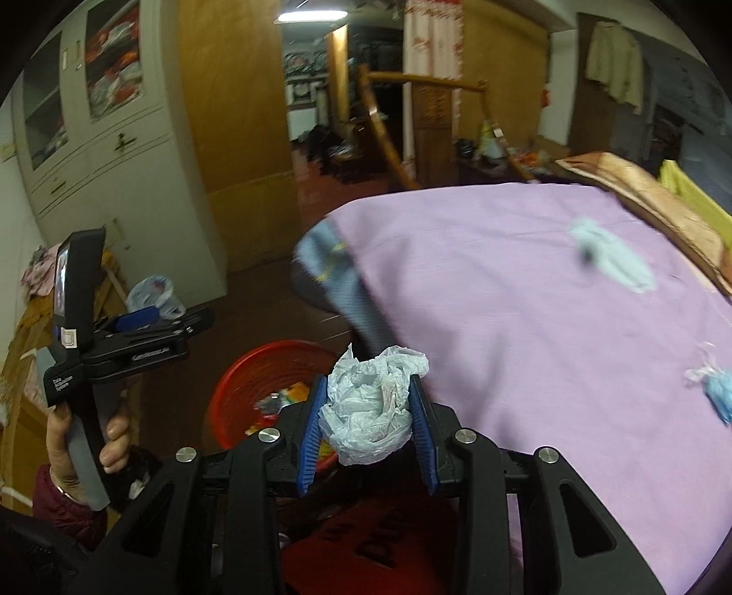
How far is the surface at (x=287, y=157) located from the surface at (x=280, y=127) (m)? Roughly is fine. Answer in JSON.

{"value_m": 0.2}

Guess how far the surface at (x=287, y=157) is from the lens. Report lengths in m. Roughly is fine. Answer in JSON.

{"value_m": 1.4}

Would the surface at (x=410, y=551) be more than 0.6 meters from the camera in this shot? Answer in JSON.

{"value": false}

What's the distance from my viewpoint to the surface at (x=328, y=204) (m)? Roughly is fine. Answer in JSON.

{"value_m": 2.4}

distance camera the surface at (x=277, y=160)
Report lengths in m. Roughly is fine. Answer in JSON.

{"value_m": 1.3}

